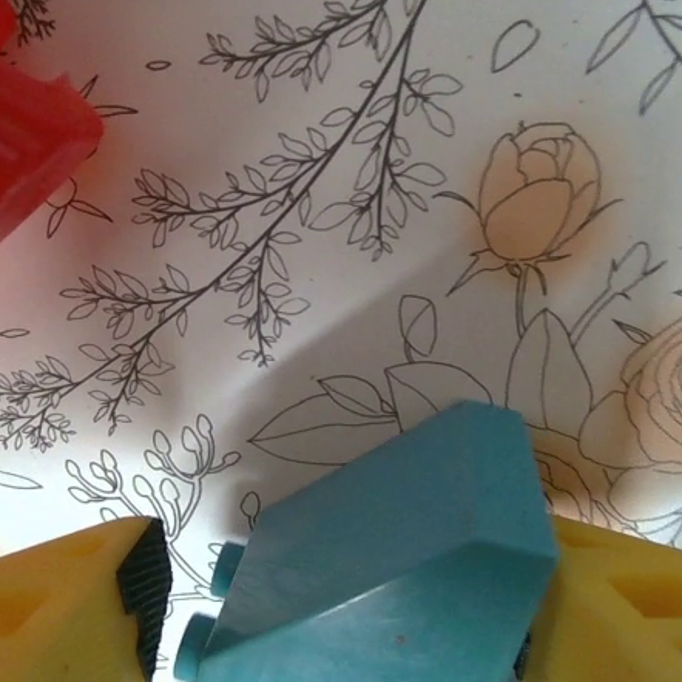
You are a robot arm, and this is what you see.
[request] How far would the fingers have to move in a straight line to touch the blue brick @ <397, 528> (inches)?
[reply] About 0.8 inches from the blue brick @ <397, 528>.
